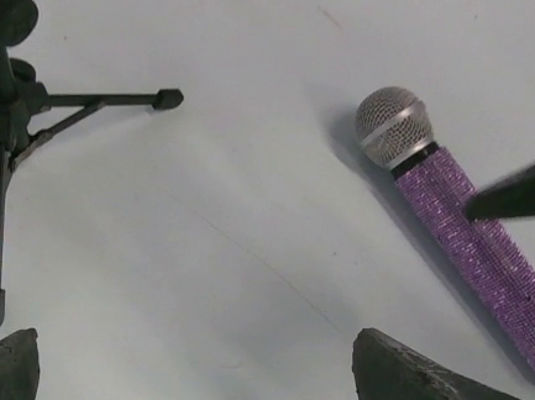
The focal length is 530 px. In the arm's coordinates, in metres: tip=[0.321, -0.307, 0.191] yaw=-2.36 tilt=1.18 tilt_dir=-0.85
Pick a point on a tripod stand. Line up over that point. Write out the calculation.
Tripod stand: pixel (6, 93)
Going straight down, the gripper lands at: (150, 394)
Gap right in the picture ≈ -0.084 m
Gap up in the picture ≈ 0.144 m
Picture right, in the arm's axes = (cos(yaw), sin(yaw)) = (cos(-2.36), sin(-2.36)) = (-0.710, -0.704)
Picture up, in the arm's axes = (-sin(yaw), cos(yaw)) = (0.704, -0.710)
Move = gap right * picture right + gap up * picture up = -0.084 * (-0.710, -0.704) + 0.144 * (0.704, -0.710) = (0.161, -0.043) m
New position = tip + move = (0.321, -0.307) + (0.161, -0.043) = (0.482, -0.350) m
Distance to move = sqrt(0.161^2 + (-0.043)^2) = 0.167 m
Lined up to begin with (within 0.02 m)? 0.167 >= 0.02, so no
